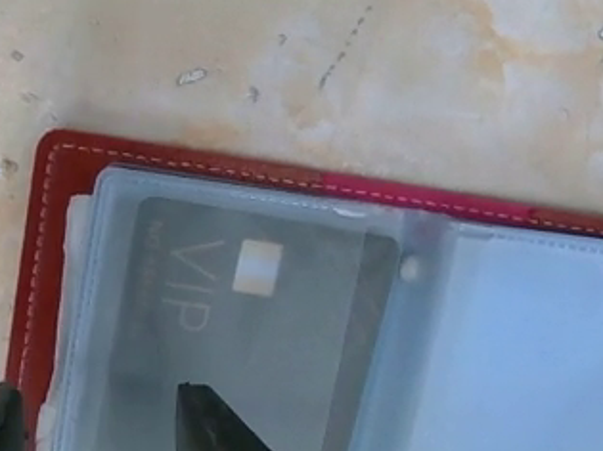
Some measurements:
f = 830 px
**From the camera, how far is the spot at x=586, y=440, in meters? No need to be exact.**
0.19 m.

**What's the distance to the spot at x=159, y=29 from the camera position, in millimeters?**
165 mm.

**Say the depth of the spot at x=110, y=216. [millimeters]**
168 mm.

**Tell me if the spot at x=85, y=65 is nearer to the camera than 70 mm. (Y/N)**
N.

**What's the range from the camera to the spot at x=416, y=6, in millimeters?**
174 mm.

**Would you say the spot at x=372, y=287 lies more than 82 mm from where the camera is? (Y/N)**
Y.

